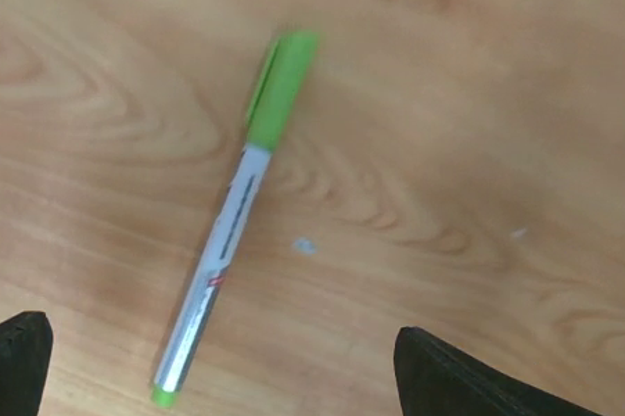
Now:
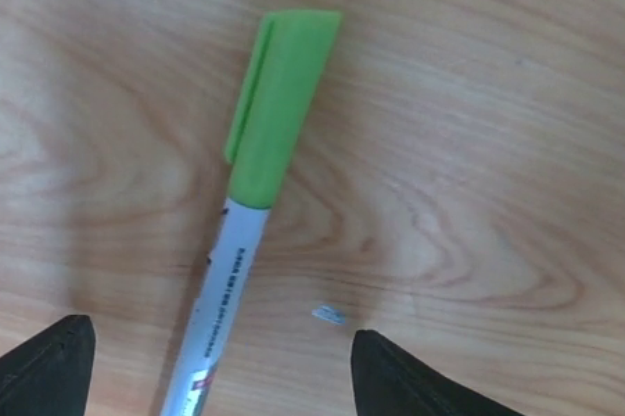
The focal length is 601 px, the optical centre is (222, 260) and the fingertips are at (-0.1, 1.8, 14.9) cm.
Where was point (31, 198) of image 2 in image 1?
[112, 142]
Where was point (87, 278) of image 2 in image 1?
[140, 204]
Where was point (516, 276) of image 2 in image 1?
[426, 226]
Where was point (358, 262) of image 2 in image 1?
[323, 208]
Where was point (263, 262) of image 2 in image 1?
[261, 201]
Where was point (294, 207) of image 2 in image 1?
[285, 162]
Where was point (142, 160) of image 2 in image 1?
[190, 123]
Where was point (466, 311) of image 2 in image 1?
[395, 251]
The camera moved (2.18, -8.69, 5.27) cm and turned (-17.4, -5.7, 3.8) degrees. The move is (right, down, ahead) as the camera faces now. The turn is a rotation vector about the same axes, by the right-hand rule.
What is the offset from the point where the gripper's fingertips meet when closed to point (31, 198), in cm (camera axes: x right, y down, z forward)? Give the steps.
In image 1: (112, 142)
Lens distortion: small
Corrected for the turn = (112, 142) rotated by (17.4, 5.7, -3.8) degrees = (150, -56)
Disparity in y = -56 - 198 = -254 px
Pixels from centre = -56 - 260 = -316 px
Depth = (focal length × move down - pixels from centre × move ahead) / disparity = (601 × (-8.69) - (-316) × 5.27) / (-254) = (-5222.69 - (-1665.32)) / (-254) = -3557.37 / (-254) = 14.0 cm
Right of the camera = (x - centre x) × depth / focal length = (31 - 222) × 14.0 / 601 = -4.4 cm
Down from the camera = (y - centre y) × depth / focal length = (198 - 260) × 14.0 / 601 = -1.4 cm
From the fingertips = (right, down, depth) - fingertips = (-4.4, -1.4, 14.0) - (-0.1, 1.8, 14.9) = (-4.3, -3.2, -0.9) cm
Between the fingers? no
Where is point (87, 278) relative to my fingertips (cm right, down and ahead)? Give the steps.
In image 1: (140, 204)
Lens distortion: small
Corrected for the turn = (140, 204) rotated by (17.4, 5.7, -3.8) degrees = (187, 14)
Disparity in y = 14 - 278 = -264 px
Pixels from centre = 14 - 260 = -246 px
Depth = (focal length × move down - pixels from centre × move ahead) / disparity = (601 × (-8.69) - (-246) × 5.27) / (-264) = (-5222.69 - (-1296.42)) / (-264) = -3926.27 / (-264) = 14.9 cm
Right of the camera = (x - centre x) × depth / focal length = (87 - 222) × 14.9 / 601 = -3.3 cm
Down from the camera = (y - centre y) × depth / focal length = (278 - 260) × 14.9 / 601 = 0.4 cm
From the fingertips = (right, down, depth) - fingertips = (-3.3, 0.4, 14.9) - (-0.1, 1.8, 14.9) = (-3.2, -1.4, 0.0) cm
Between the fingers? maybe
